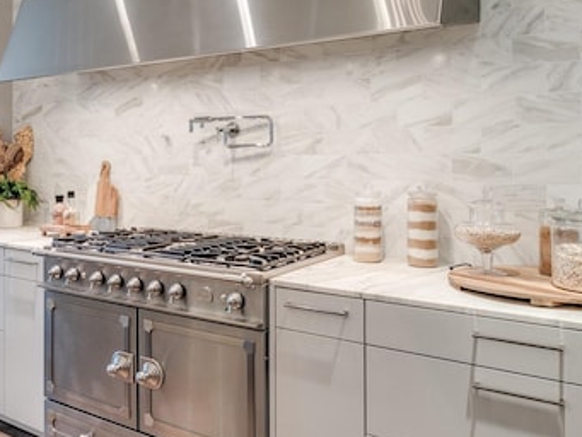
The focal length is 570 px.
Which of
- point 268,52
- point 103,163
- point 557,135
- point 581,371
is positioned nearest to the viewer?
point 581,371

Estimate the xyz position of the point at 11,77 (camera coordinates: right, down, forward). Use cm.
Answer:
(-159, -80, 296)

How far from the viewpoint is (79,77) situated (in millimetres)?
3248

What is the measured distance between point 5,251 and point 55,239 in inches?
13.0

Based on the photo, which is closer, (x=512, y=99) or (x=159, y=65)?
(x=512, y=99)

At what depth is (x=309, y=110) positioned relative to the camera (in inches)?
102

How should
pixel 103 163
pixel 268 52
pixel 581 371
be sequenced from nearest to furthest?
pixel 581 371 < pixel 268 52 < pixel 103 163

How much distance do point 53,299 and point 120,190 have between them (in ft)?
2.85

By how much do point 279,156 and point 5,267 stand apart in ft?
4.79

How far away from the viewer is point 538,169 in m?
2.20

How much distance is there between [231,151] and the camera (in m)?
2.80

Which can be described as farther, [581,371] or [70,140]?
[70,140]

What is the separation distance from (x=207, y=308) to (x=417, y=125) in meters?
1.12

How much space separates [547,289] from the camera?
1.81 m

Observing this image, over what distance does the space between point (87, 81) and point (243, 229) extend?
1388mm

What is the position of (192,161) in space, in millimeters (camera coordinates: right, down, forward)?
(-522, -300, 2915)

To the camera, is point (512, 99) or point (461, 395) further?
point (512, 99)

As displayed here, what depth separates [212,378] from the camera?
6.96 ft

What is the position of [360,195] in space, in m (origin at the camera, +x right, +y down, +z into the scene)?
(0.28, -0.10, 2.48)

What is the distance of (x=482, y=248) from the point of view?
6.63 ft

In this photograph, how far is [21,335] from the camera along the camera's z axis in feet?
8.64

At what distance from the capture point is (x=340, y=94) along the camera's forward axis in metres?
2.52

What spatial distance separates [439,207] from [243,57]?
3.76ft
